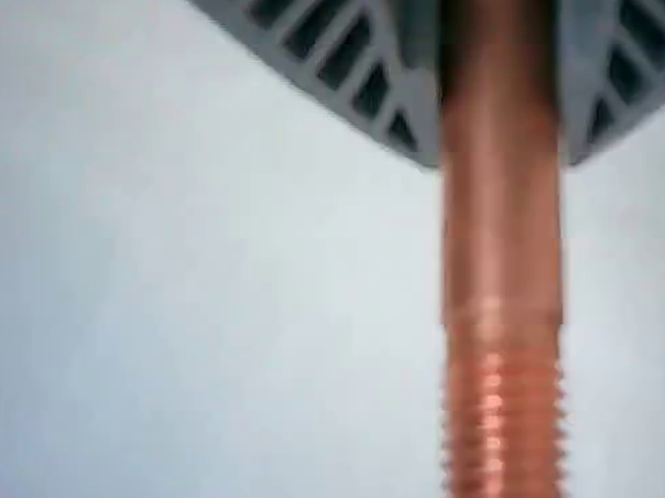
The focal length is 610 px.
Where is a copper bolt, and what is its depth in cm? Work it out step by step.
Location: (502, 311)
Edges: (444, 281), (560, 280)
Size in the image = √((560 - 444)² + (281 - 280)²) = 116 px
Actual size ≈ 1.5 cm
Depth = focal length · actual size / size in the image = 610 · 1.5 / 116 = 7.9 cm
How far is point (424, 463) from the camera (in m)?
0.20
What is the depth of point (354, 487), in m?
0.20
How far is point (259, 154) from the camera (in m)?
0.15
